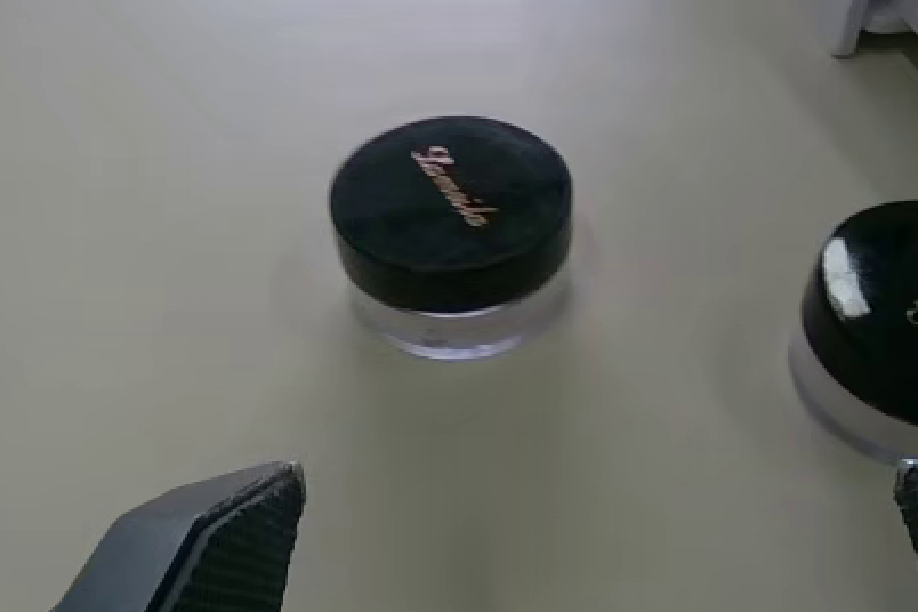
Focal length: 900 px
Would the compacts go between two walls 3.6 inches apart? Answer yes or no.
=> Yes
